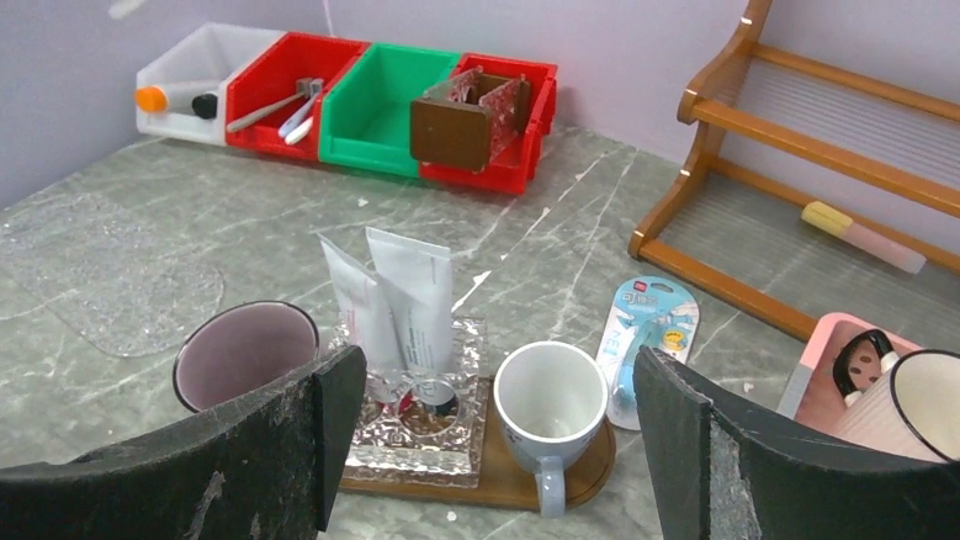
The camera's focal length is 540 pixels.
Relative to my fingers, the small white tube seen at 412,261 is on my left.
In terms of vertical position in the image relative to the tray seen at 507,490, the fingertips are further up.
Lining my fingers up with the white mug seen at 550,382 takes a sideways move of 27 millimeters right.
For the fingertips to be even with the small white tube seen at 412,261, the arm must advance 117 millimeters.
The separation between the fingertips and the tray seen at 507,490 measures 250 millimeters.
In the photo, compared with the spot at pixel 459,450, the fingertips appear higher.
